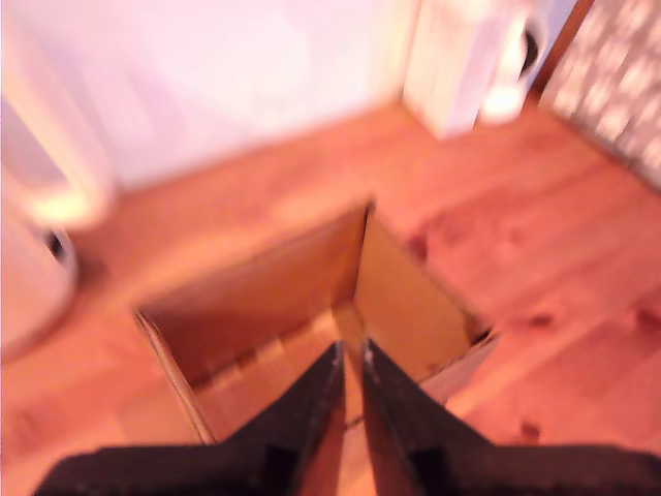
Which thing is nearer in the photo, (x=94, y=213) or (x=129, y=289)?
(x=94, y=213)

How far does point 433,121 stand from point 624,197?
23.8 centimetres

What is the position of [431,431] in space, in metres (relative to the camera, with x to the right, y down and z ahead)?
(0.017, 0.031, 0.080)

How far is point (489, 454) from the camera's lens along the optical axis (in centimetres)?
5.4

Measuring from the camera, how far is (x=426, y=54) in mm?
555

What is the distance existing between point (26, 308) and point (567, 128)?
0.632m

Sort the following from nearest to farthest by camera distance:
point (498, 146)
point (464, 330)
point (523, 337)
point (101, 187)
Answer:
point (464, 330)
point (101, 187)
point (523, 337)
point (498, 146)

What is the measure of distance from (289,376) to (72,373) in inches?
7.33

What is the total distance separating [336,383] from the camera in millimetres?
102

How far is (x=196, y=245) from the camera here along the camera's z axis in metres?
0.484

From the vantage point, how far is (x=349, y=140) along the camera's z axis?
58.8 cm

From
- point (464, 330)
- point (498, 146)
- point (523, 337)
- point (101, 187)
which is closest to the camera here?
point (464, 330)

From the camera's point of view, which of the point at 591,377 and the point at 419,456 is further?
the point at 591,377

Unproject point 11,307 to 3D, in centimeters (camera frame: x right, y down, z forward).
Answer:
(-25.5, 4.4, 37.1)

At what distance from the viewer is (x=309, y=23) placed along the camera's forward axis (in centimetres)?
48.2

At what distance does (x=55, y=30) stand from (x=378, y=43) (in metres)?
0.335

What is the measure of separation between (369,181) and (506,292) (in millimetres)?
198

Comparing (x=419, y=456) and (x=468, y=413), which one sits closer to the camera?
(x=419, y=456)

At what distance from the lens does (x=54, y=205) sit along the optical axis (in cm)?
34.7

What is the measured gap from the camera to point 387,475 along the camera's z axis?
8.9cm

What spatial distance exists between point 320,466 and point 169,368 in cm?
16.7

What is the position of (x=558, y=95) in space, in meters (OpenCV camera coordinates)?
(0.300, -0.209, 0.626)

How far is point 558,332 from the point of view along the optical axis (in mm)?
432
